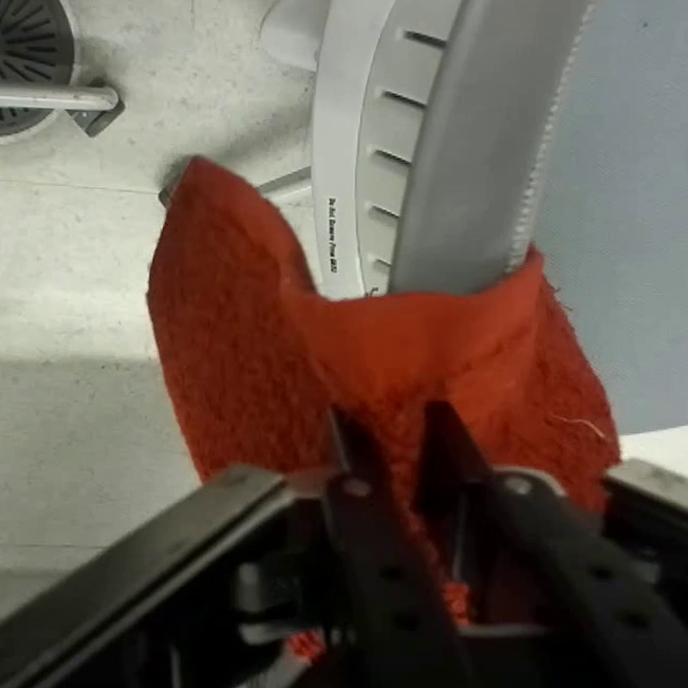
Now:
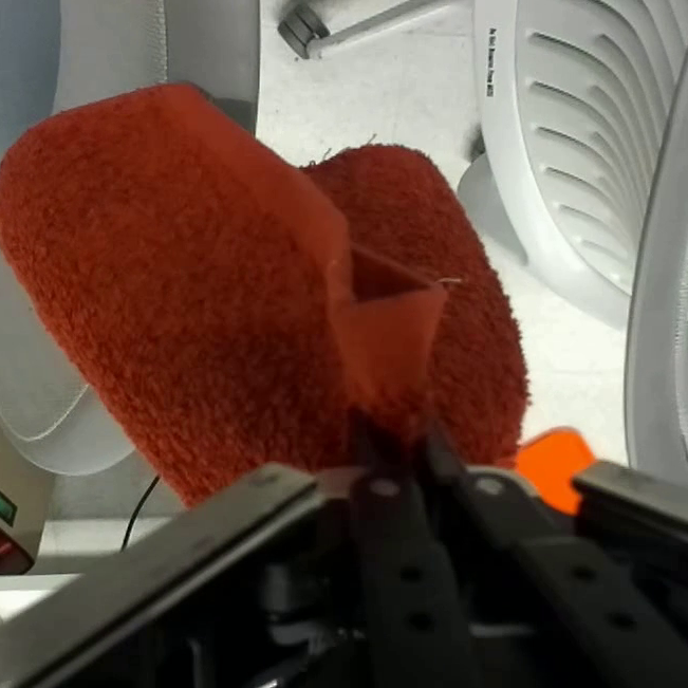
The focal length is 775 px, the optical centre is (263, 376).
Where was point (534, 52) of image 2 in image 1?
[374, 226]
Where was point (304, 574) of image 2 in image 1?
on the gripper
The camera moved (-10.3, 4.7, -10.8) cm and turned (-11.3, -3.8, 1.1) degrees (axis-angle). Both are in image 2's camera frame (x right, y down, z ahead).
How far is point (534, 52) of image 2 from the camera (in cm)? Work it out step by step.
Match in image 1: (374, 226)
Lens distortion: small
With the camera's turn undone = (374, 226) rotated by (11.3, 3.8, -1.1) degrees = (431, 53)
Parallax in x = 431 − 534 = -103 px
Pixels from centre = 431 − 263 = 168 px
Depth = (focal length × move right − pixels from centre × move ahead) / parallax = (775 × (-10.3) − 168 × (-10.8)) / (-103) = (-7982.5 − (-1814.4)) / (-103) = -6168.1 / (-103) = 59.9 cm
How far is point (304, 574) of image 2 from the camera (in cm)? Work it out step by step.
Match in image 1: it moves with the camera, so can't triangulate
Depth by eye ≈ 11.5 cm
